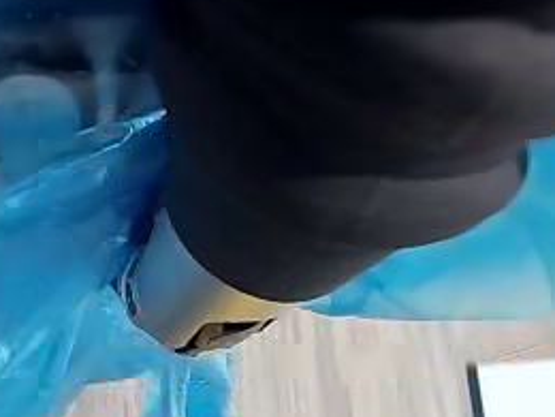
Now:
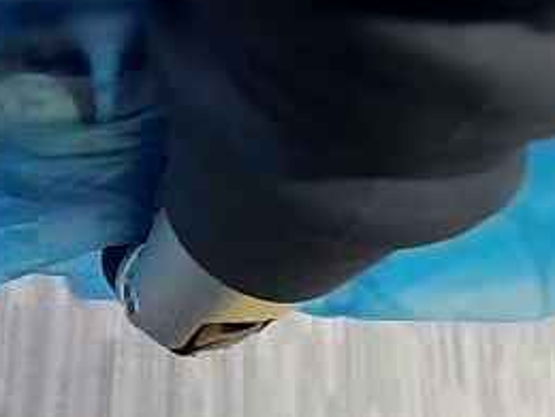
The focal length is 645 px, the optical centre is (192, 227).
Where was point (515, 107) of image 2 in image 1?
on the gripper
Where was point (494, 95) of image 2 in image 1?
on the gripper
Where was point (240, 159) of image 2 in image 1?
on the gripper
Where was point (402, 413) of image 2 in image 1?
[244, 377]
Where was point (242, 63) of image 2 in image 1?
on the gripper
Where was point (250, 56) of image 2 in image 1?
on the gripper
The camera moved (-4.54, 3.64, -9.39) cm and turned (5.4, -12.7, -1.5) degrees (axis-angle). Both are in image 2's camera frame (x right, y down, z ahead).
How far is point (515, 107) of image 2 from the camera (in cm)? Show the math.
Same point in image 1: it moves with the camera, so can't triangulate
Estimated depth ≈ 7.7 cm
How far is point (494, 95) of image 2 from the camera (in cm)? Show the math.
Same point in image 1: it moves with the camera, so can't triangulate
Estimated depth ≈ 7.6 cm
